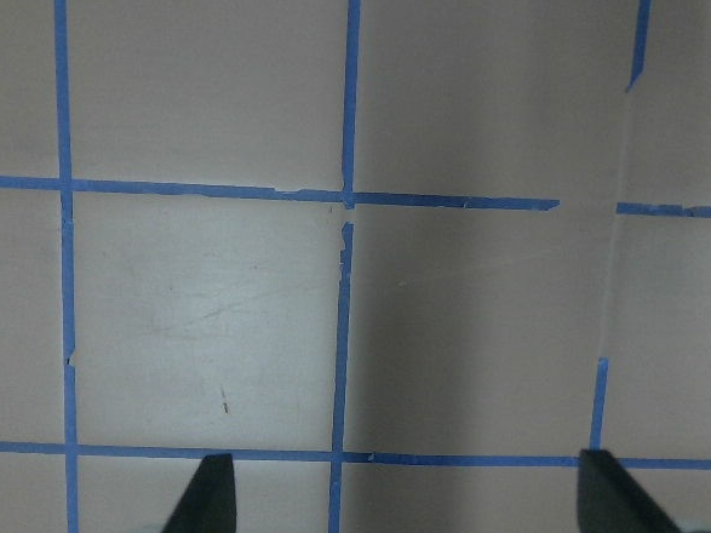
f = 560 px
<question>Estimate the real-world distance between point (434, 436) and point (62, 142).</question>
<answer>Roughly 41.4 centimetres.</answer>
<question>What's the depth to point (412, 245)?</question>
<answer>About 49.1 centimetres.</answer>
<question>How far is point (62, 142) from where the picture was taken?</question>
<answer>I'd say 47.1 centimetres.</answer>
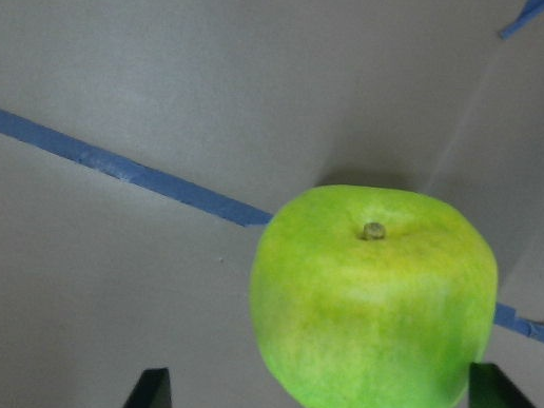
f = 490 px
<question>Estimate the real-world distance between point (539, 60) and point (362, 287).</question>
<answer>Roughly 10.6 centimetres.</answer>
<question>What's the depth to point (341, 346)?</question>
<answer>About 13.5 centimetres.</answer>
<question>How far is point (150, 7) from where the picture was taken?</question>
<answer>I'd say 18.0 centimetres.</answer>
